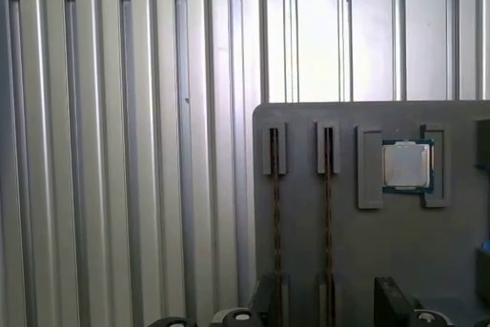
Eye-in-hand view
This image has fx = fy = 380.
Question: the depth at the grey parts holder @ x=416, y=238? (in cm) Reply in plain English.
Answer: The grey parts holder @ x=416, y=238 appears at a camera distance of 27.1 centimeters.

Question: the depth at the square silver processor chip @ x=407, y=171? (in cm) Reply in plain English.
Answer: The square silver processor chip @ x=407, y=171 appears at a camera distance of 26.0 centimeters.

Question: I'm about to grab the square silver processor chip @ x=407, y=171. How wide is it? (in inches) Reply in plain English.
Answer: A gripper closing on the square silver processor chip @ x=407, y=171 needs an opening of about 1.2 inches.

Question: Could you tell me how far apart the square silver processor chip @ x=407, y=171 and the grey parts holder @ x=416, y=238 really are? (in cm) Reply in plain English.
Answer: The actual distance between the square silver processor chip @ x=407, y=171 and the grey parts holder @ x=416, y=238 is close to 5.1 centimeters.

